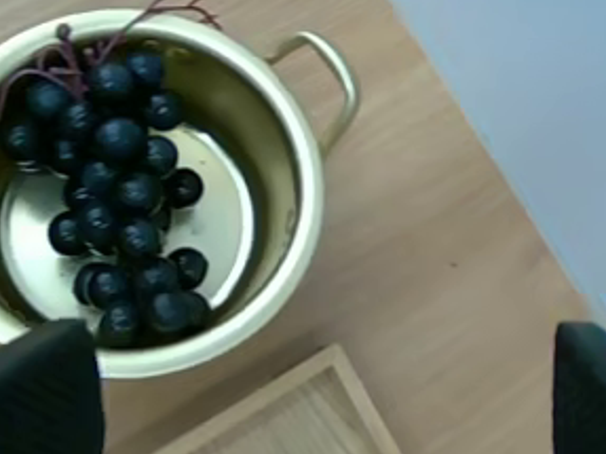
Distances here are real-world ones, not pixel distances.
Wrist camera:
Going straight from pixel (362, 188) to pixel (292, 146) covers 85 mm.
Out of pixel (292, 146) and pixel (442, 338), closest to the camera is pixel (292, 146).
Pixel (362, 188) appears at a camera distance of 462 mm.
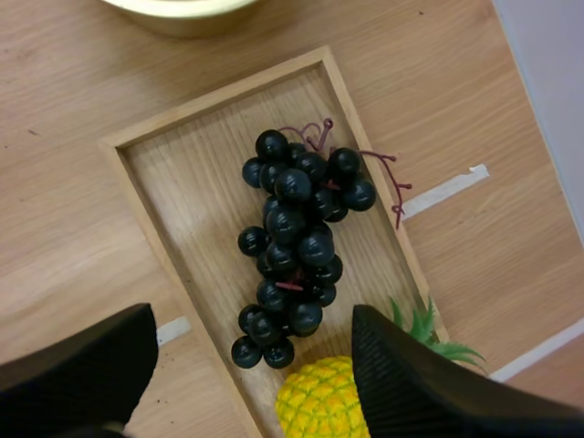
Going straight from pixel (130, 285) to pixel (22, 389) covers 196 mm.
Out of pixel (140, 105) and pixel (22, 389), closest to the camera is pixel (22, 389).
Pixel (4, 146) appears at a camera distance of 229 mm.
